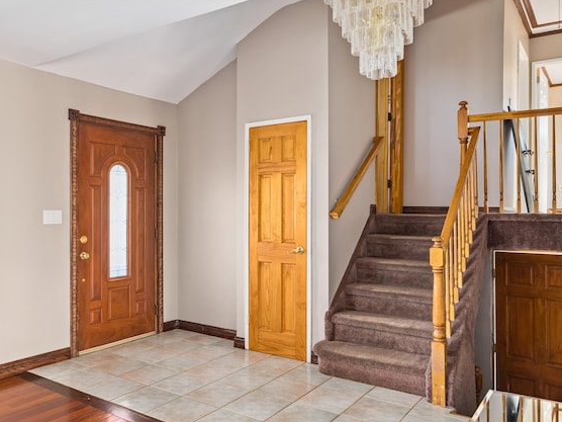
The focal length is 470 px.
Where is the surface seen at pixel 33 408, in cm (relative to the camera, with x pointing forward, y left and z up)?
(330, 175, -139)

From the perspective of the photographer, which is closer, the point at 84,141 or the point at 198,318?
the point at 84,141

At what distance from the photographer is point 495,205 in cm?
497

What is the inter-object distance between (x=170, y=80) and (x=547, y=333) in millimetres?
4685

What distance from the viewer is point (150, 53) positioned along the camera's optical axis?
4511 millimetres

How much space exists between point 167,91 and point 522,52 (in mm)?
4295

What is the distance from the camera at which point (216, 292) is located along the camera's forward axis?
5243 mm

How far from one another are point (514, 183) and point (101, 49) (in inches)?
178

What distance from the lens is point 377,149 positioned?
5007 mm

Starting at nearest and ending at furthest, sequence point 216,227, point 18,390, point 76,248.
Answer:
point 18,390 < point 76,248 < point 216,227

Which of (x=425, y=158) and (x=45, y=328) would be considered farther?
(x=425, y=158)

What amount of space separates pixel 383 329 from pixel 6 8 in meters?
3.62

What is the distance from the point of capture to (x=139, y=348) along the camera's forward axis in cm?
472

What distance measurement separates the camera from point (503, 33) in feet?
15.9

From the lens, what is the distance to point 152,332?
5263 mm

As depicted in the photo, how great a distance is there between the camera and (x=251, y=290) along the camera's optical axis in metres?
4.65

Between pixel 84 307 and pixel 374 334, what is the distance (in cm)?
275

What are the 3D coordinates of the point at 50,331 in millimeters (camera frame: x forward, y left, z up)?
(4231, 2097, -1092)

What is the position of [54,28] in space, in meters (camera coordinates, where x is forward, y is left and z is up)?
(3.37, 1.64, 1.31)

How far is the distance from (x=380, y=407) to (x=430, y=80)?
3.58 metres

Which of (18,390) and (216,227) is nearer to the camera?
(18,390)

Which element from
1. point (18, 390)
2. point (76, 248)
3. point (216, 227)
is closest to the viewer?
point (18, 390)

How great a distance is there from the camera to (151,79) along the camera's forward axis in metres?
4.90
